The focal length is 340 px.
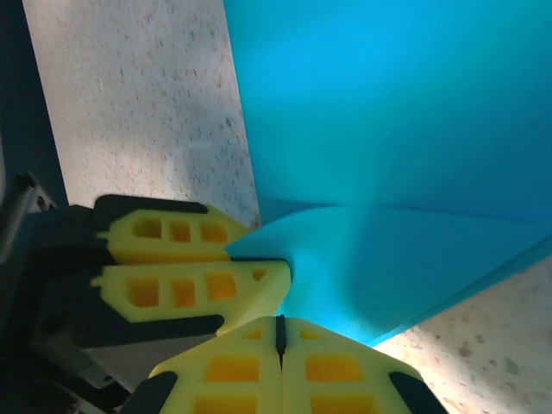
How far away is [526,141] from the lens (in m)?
0.064

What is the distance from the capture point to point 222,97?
14.3 cm

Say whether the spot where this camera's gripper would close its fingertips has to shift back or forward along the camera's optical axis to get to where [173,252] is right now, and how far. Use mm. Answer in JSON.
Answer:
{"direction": "forward", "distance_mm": 18}

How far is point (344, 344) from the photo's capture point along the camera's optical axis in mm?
73

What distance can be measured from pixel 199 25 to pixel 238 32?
0.100 feet

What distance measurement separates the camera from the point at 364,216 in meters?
0.097

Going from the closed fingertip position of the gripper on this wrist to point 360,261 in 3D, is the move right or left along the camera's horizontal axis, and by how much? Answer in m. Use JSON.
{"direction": "right", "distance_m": 0.024}

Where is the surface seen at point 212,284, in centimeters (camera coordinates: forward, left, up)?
(11.0, 2.1, -2.4)

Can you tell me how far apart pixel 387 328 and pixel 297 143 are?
0.064 m

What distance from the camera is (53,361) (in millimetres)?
92

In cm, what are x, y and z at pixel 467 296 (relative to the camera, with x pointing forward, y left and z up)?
(7.9, -4.5, -2.0)

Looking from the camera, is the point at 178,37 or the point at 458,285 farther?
the point at 178,37

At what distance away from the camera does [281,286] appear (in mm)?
121

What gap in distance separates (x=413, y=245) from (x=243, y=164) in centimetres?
7.8

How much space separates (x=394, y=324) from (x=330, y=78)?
73 millimetres

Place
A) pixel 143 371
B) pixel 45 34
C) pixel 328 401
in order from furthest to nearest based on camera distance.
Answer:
pixel 45 34
pixel 143 371
pixel 328 401

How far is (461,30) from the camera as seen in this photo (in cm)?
6.9

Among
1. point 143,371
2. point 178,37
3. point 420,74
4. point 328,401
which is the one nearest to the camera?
point 328,401

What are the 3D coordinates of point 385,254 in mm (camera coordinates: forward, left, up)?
(94, -30, -12)

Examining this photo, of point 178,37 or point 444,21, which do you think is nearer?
point 444,21

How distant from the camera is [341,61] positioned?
9.3cm

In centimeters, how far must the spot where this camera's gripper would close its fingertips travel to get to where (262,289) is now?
2.0

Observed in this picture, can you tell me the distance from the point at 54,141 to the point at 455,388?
2.049 ft

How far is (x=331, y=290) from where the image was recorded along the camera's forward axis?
0.371 ft

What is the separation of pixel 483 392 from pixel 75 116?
43.4 cm

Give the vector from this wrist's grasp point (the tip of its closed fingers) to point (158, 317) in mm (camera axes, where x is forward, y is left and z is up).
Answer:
(0, 34, 5)

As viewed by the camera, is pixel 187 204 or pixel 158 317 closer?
pixel 158 317
